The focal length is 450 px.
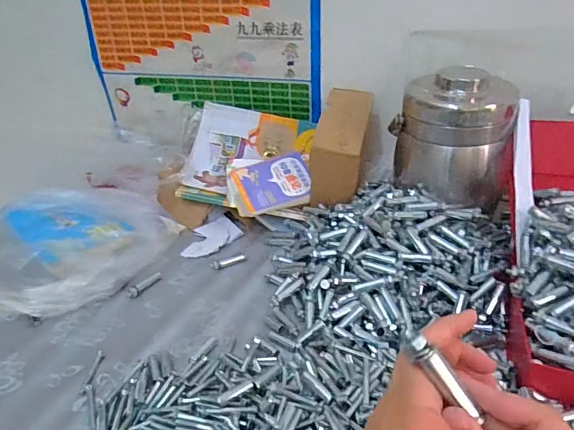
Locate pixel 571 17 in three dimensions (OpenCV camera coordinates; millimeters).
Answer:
(426, -296, 687)

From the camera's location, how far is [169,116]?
962 mm

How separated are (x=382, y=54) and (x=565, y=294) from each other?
19.52 inches

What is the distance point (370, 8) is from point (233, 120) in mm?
301

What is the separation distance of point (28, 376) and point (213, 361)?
224 mm

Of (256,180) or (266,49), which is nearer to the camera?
(256,180)

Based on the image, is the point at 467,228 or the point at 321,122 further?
the point at 321,122

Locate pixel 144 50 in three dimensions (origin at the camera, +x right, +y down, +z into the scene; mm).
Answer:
(-279, -322, 898)

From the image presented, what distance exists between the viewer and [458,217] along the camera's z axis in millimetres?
621

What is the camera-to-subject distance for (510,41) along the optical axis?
731mm

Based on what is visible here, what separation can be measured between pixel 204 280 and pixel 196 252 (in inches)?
2.52

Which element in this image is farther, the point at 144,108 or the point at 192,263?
the point at 144,108

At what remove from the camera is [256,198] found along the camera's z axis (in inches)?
28.20

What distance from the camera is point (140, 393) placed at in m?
0.488

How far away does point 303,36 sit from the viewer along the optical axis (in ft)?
2.586

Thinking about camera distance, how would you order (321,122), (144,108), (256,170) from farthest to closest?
(144,108)
(256,170)
(321,122)

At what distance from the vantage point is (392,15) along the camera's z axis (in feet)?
2.462

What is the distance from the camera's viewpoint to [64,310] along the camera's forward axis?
2.021 ft

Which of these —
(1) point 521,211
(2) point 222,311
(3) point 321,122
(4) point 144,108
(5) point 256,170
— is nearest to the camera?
(1) point 521,211

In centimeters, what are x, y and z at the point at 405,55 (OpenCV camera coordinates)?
(20.0, -26.9, 77.1)

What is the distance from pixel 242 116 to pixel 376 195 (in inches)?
12.44

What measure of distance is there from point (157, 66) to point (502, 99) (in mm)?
636

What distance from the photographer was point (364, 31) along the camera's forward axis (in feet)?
2.524
